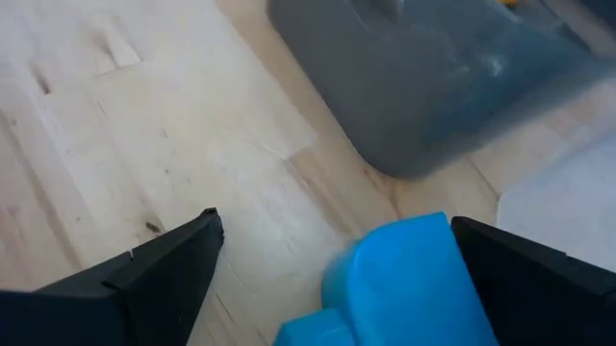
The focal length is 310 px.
Prompt: The spot at pixel 268,312: more than 5 centimeters from the lens or not?
Response: Yes.

Prompt: Camera distance of the blue block near 409,280?
Response: Its depth is about 7.7 centimeters.

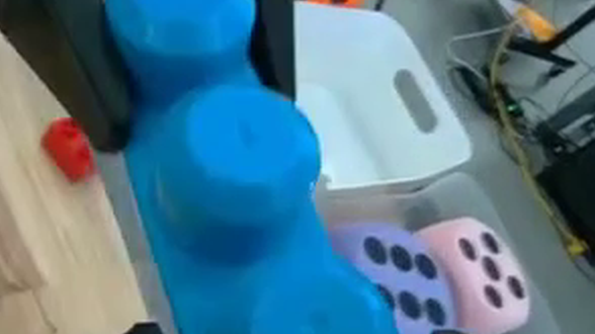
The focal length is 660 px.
Prompt: The block near 245,221: more than 4.7 centimeters from the lens or not?
Response: Yes.

Prompt: Camera distance of the spot at pixel 527,318?
Response: Its depth is about 43.0 centimeters.

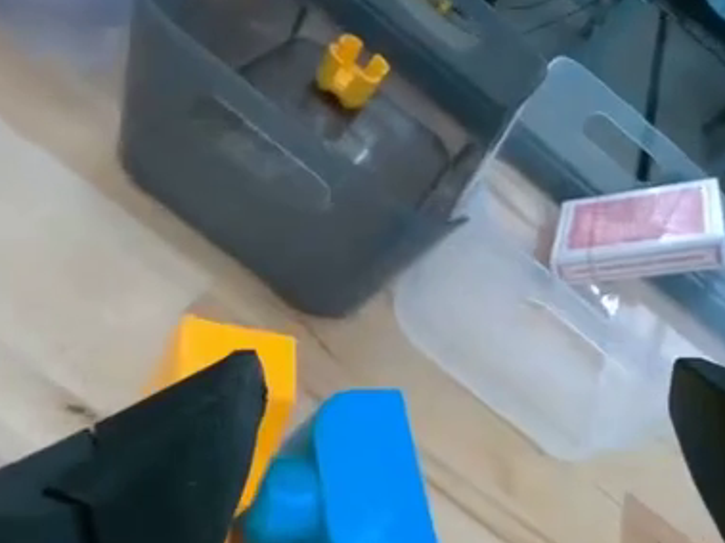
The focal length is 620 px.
Prompt: The blue block near 370,473: more than 14 centimeters from the lens or not?
Response: Yes.

Prompt: Camera distance of the spot at pixel 287,490?
Response: Its depth is about 19.0 centimeters.

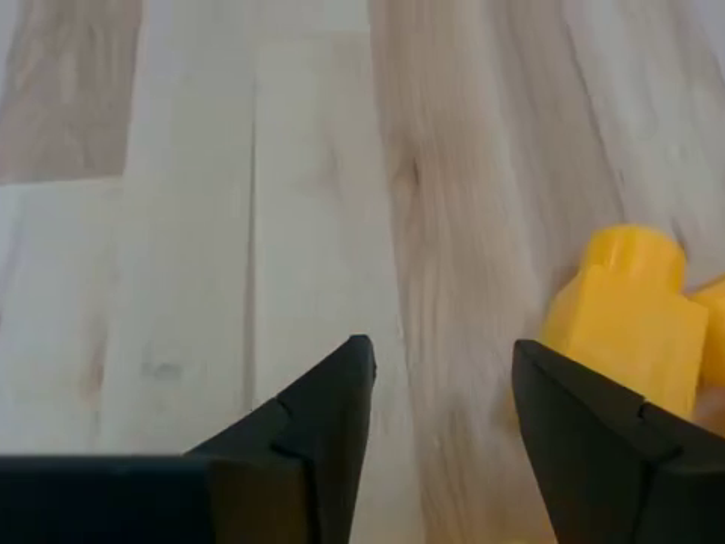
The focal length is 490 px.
Prompt: The spot at pixel 103,287: more than 10 centimeters from the lens or not?
Response: Yes.

Prompt: Camera distance of the spot at pixel 150,132?
Response: Its depth is about 17.5 centimeters.

